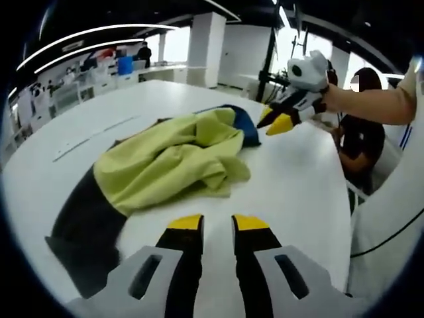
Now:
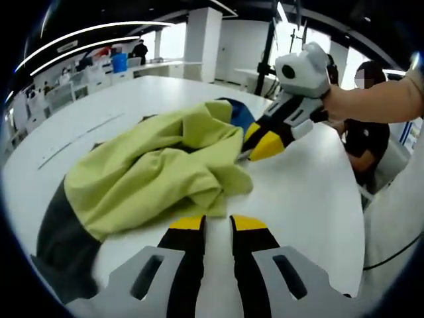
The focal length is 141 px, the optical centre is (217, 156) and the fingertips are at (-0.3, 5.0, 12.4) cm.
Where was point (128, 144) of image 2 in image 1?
[152, 140]
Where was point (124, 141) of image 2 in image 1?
[147, 138]
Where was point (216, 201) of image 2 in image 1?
[222, 184]
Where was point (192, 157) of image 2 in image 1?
[205, 151]
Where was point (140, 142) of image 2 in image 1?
[162, 139]
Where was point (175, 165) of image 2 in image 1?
[192, 156]
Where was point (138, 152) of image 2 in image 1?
[161, 147]
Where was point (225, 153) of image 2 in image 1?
[229, 149]
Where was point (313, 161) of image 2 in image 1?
[307, 160]
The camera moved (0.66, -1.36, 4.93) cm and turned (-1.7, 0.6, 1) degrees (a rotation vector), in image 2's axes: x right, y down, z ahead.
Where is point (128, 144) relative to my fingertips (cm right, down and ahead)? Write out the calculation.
In image 1: (152, 140)
Lens distortion: too large to triangulate
Estimated depth ≈ 15.5 cm
Right of the camera ≈ -11.4 cm
Down from the camera ≈ -1.6 cm
Offset = (right, down, depth) − fingertips = (-11.4, -1.6, 15.5) − (-0.3, 5.0, 12.4) = (-11.1, -6.6, 3.1) cm
If I closed now, would that point be between the fingertips? no
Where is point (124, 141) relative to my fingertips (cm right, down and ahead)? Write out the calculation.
In image 1: (147, 138)
Lens distortion: too large to triangulate
Estimated depth ≈ 16.4 cm
Right of the camera ≈ -12.9 cm
Down from the camera ≈ -2.1 cm
Offset = (right, down, depth) − fingertips = (-12.9, -2.1, 16.4) − (-0.3, 5.0, 12.4) = (-12.6, -7.1, 4.0) cm
If I closed now, would that point be between the fingertips? no
